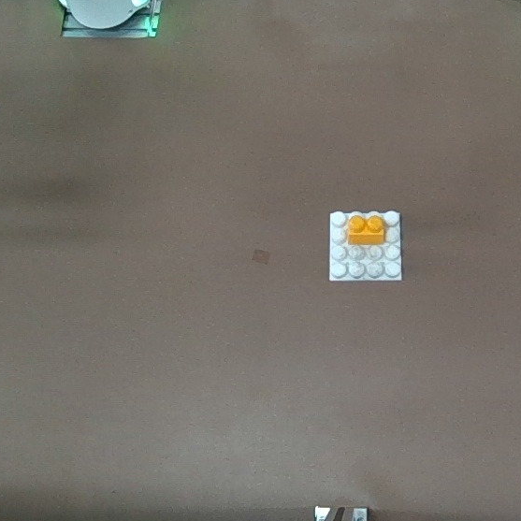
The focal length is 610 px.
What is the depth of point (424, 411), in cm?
102.1
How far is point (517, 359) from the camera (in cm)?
105.0
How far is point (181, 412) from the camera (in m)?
1.019
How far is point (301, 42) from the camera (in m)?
1.251
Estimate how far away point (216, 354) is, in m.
1.051
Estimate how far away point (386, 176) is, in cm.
116.1
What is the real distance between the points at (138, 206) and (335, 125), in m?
0.404
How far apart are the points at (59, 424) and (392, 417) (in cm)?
55.3
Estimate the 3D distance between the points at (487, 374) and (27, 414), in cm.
77.6
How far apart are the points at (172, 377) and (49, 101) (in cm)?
61.8
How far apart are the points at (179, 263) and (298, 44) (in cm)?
51.0
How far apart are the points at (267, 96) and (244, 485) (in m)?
0.723
